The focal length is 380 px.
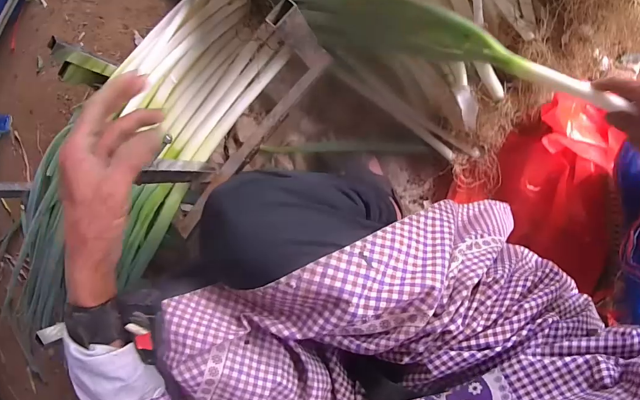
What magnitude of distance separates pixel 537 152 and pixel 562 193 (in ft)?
0.33

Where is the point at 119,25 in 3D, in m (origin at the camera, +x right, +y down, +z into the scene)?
(-0.648, -0.485, 0.944)

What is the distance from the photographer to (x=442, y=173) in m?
0.74

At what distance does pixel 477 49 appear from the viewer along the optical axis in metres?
0.43

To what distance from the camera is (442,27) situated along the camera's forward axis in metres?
0.45

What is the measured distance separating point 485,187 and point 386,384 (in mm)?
481

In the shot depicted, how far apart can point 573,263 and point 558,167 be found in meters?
0.25

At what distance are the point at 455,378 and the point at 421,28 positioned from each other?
1.540ft

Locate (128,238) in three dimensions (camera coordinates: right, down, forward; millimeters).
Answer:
(-361, 82, 635)

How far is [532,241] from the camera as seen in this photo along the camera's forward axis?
28.15 inches

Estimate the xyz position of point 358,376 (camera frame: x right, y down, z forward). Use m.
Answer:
(0.035, 0.208, 0.405)

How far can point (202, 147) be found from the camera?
0.63 metres

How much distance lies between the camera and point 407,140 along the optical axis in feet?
2.54

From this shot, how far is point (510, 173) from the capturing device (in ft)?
2.26

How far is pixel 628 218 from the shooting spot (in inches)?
21.73

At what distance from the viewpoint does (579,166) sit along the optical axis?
613mm
